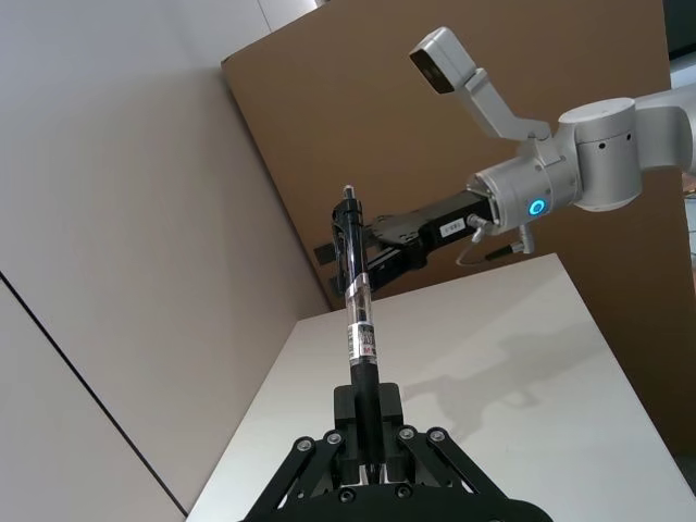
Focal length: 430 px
Say the depth of the pen located at (359, 306).
0.182 m

Which of the spot at (165, 252) and the brown board located at (457, 143) is at the greater distance from the camera?
The brown board located at (457, 143)

Can you see whether the spot at (97, 236) or the spot at (339, 196) is farther from the camera?
The spot at (339, 196)

How far is the spot at (126, 488) from where the picture was taken?
0.435 m

Less than 0.57 m between the lens and the spot at (402, 262)? Return a boolean.
True

What's the depth of the spot at (402, 173) in this frame?
0.786 m

How far does the camera sit from the spot at (334, 132)?
0.784 m

